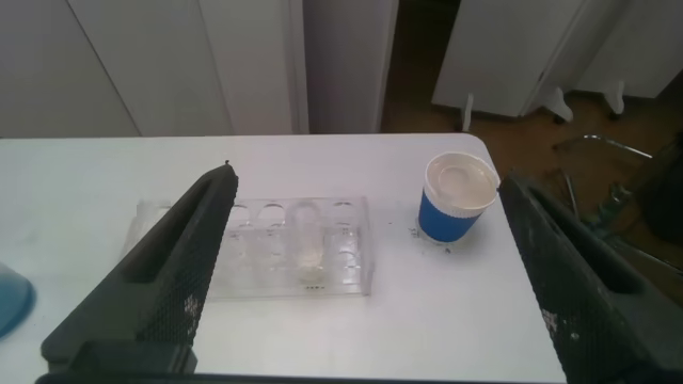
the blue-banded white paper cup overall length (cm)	9.9
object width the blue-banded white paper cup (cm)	6.8
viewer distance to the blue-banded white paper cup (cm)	35.5
